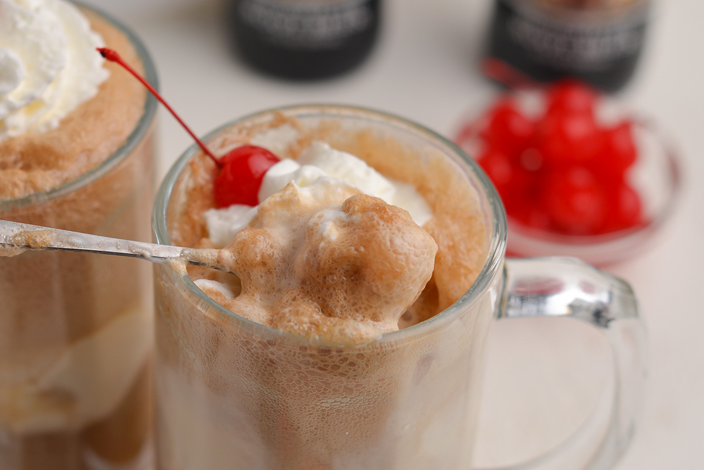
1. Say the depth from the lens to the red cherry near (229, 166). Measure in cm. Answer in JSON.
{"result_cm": 25.8}
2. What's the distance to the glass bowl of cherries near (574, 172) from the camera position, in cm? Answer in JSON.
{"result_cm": 42.4}
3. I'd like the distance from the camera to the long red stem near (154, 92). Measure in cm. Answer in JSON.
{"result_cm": 27.0}
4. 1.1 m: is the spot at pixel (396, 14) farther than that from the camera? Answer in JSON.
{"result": false}
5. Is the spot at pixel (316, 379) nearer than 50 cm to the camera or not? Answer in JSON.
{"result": true}
